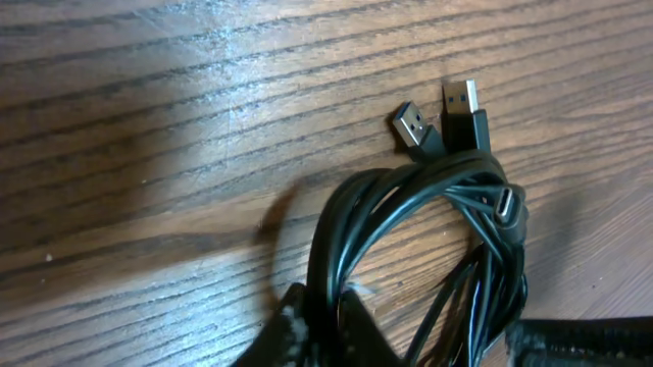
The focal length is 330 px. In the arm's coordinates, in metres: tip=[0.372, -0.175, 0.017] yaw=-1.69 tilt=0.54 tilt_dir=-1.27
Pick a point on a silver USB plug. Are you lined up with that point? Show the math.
Silver USB plug: pixel (461, 101)
Where the gripper would land: (324, 301)
Error right in the image ≈ 0.073 m
Error up in the image ≈ 0.056 m
Image right, in the arm's axes = (cos(yaw), sin(yaw)) = (cos(-1.69), sin(-1.69)) = (-0.119, -0.993)
Image up, in the arm's axes = (-sin(yaw), cos(yaw)) = (0.993, -0.119)
Move = error right × image right + error up × image up = 0.073 × (-0.119, -0.993) + 0.056 × (0.993, -0.119) = (0.047, -0.079) m
New position = tip + move = (0.372, -0.175) + (0.047, -0.079) = (0.419, -0.254) m
Distance to move = √(0.047² + (-0.079)²) = 0.092 m
Lined up (within 0.02 m)? 0.092 ≥ 0.02, so no
